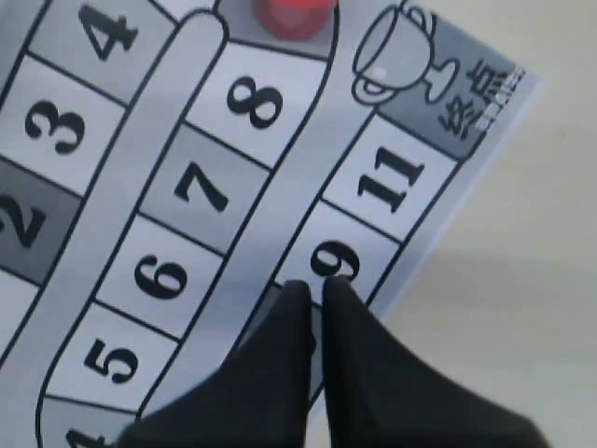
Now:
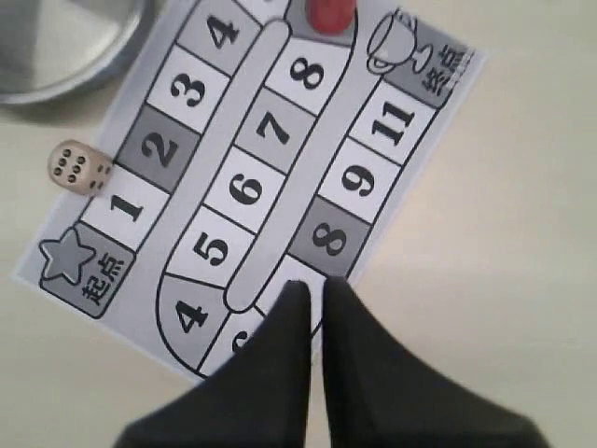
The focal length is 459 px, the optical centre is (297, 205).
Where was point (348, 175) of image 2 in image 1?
[320, 254]
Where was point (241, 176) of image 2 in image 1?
[153, 259]
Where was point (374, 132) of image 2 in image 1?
[361, 192]
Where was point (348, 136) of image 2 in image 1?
[321, 199]
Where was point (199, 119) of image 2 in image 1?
[78, 174]
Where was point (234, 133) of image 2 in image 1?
[138, 194]
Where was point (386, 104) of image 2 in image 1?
[381, 150]
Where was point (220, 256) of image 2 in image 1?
[126, 371]
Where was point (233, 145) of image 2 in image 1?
[138, 212]
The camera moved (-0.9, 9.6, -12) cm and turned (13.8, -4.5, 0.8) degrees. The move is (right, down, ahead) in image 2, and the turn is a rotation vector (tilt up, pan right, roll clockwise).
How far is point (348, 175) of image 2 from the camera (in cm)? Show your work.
Match in image 1: (320, 254)
Lens distortion: small
Corrected for the turn = (320, 254) rotated by (-13.8, 4.5, -0.8) degrees = (360, 371)
Parallax in y = 371 - 175 = 196 px
Pixels from centre = 371 - 205 = 166 px
Depth = (focal length * move down - pixels from centre * move ahead) / parallax = (459 * 9.6 - 166 * (-12)) / 196 = (4406.4 - (-1992)) / 196 = 6398.4 / 196 = 32.6 cm
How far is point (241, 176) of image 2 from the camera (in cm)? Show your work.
Match in image 1: (153, 259)
Lens distortion: small
Corrected for the turn = (153, 259) rotated by (-13.8, 4.5, -0.8) degrees = (186, 376)
Parallax in y = 376 - 176 = 200 px
Pixels from centre = 376 - 205 = 171 px
Depth = (focal length * move down - pixels from centre * move ahead) / parallax = (459 * 9.6 - 171 * (-12)) / 200 = (4406.4 - (-2052)) / 200 = 6458.4 / 200 = 32.3 cm
